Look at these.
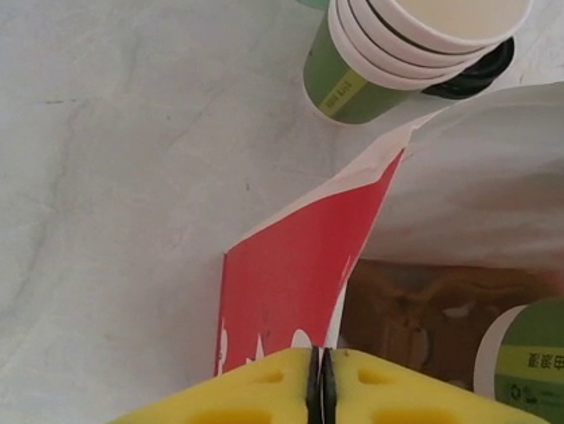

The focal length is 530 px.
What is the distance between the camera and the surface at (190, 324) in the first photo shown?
32.7 centimetres
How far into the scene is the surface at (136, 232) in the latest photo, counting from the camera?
32.9 centimetres
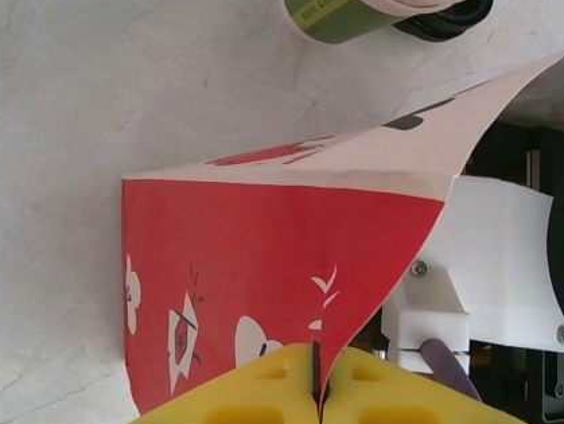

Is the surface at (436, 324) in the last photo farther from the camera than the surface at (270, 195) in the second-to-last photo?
no
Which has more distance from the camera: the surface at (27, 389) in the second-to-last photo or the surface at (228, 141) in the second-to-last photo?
the surface at (228, 141) in the second-to-last photo
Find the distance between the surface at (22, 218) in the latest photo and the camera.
29.6 centimetres
